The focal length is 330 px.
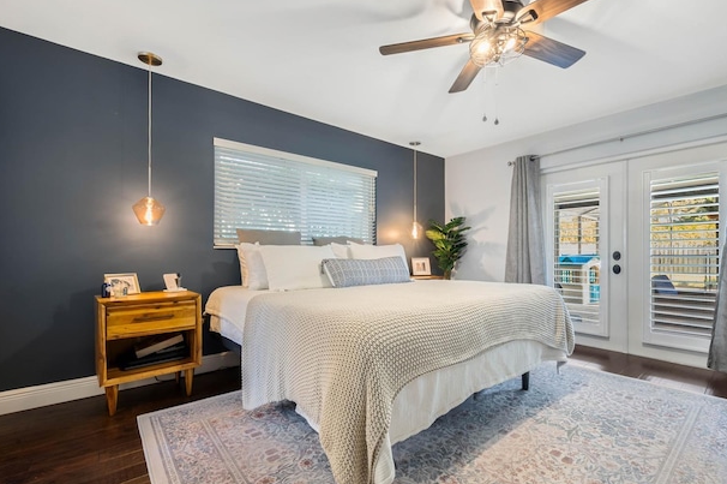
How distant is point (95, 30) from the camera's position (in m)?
2.31

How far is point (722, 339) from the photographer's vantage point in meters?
2.74

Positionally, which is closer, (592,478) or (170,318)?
(592,478)

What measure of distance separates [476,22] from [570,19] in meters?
0.64

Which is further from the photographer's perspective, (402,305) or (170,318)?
(170,318)

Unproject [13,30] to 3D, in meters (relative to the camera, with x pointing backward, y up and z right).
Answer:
(-2.33, 1.45, -2.40)

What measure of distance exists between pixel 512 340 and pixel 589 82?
8.02ft

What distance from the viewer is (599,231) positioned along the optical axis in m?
3.69

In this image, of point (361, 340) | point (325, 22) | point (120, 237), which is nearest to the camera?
point (361, 340)

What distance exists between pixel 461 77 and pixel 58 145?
295 cm

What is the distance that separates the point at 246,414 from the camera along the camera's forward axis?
7.18 feet

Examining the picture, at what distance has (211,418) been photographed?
2143 millimetres

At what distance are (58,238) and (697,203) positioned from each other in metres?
5.38

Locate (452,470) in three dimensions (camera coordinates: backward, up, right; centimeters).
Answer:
(-160, -111, 44)

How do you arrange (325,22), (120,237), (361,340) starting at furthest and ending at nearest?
(120,237) → (325,22) → (361,340)

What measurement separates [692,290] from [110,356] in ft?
16.4

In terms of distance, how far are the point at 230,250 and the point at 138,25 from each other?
5.89ft

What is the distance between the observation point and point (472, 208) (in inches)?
194

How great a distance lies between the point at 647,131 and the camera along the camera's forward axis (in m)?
3.31

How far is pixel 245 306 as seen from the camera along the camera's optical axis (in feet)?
7.58

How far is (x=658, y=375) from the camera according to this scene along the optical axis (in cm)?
281

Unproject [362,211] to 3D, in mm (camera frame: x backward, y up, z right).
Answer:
(-4253, 384, -3)

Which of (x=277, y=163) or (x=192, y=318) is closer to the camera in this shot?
(x=192, y=318)
